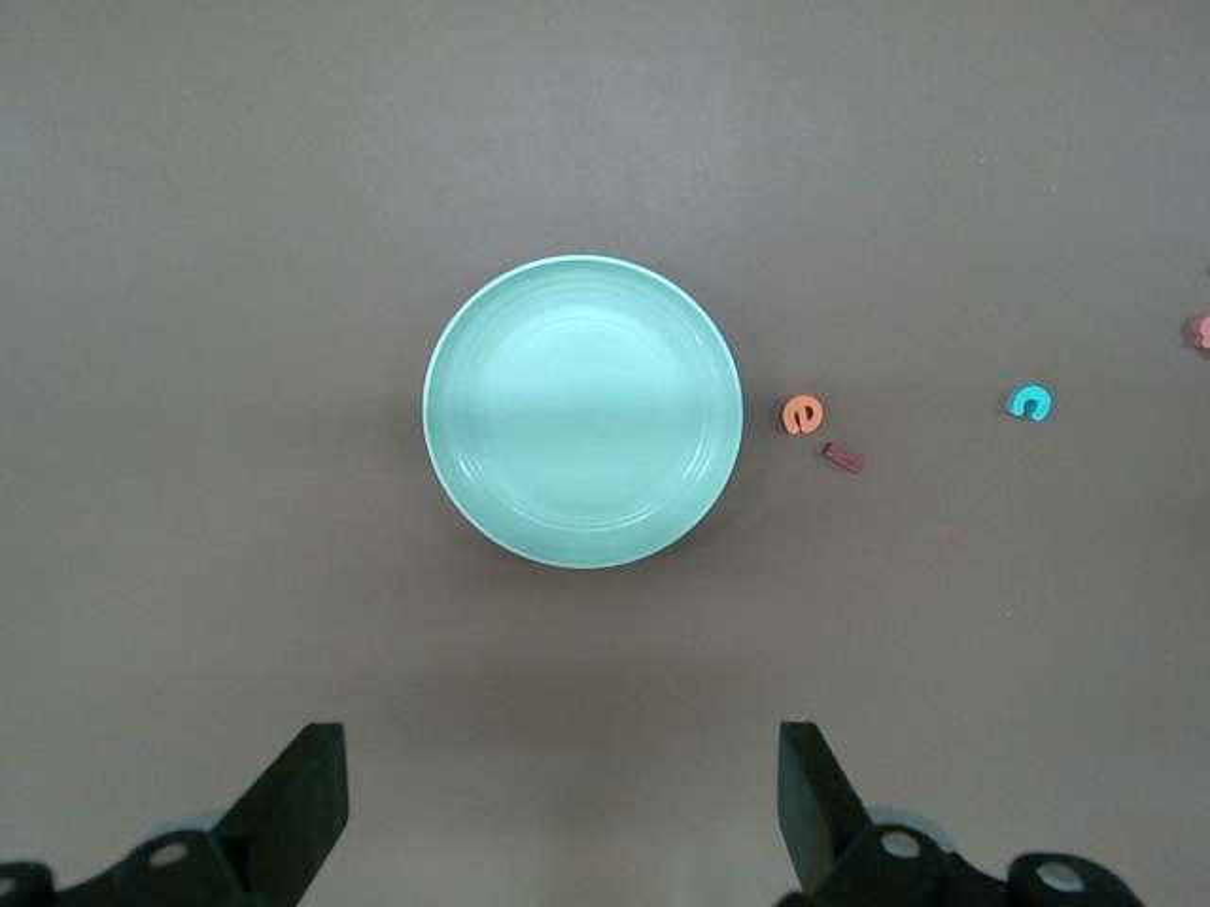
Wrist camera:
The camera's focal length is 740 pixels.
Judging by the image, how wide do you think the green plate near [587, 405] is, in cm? Roughly 19.6 centimetres.
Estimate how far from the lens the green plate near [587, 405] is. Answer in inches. Roughly 18.6 inches.
